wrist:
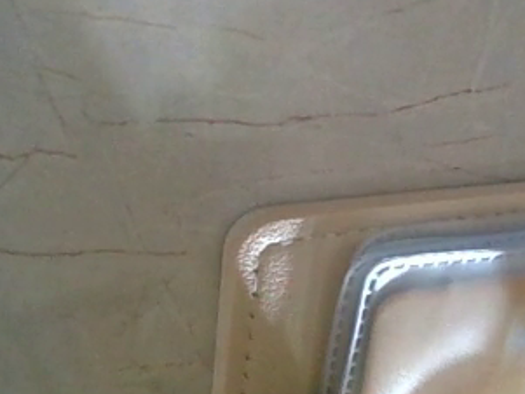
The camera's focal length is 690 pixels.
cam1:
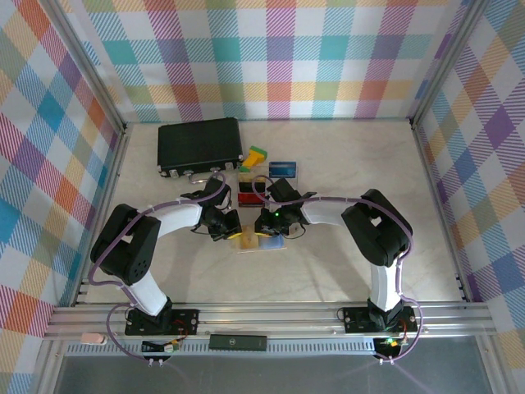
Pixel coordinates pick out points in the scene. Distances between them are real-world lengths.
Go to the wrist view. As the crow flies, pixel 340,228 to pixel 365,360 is 2.0cm.
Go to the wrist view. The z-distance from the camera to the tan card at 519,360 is 10.2cm.
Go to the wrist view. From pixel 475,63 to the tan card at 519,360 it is 4.8cm.
